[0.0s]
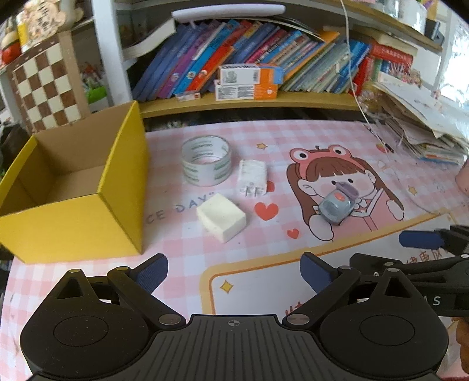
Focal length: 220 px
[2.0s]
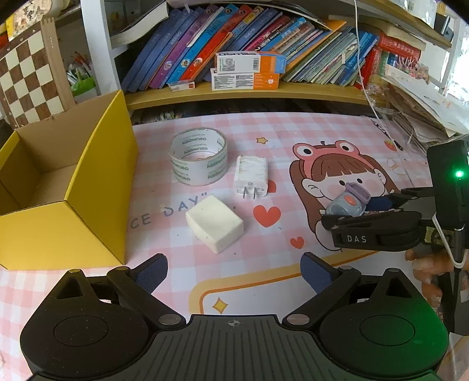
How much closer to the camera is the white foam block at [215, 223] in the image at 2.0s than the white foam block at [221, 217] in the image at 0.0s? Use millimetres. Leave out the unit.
40

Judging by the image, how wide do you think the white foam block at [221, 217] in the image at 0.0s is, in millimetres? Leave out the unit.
58

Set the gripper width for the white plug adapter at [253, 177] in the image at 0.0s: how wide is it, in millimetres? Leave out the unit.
43

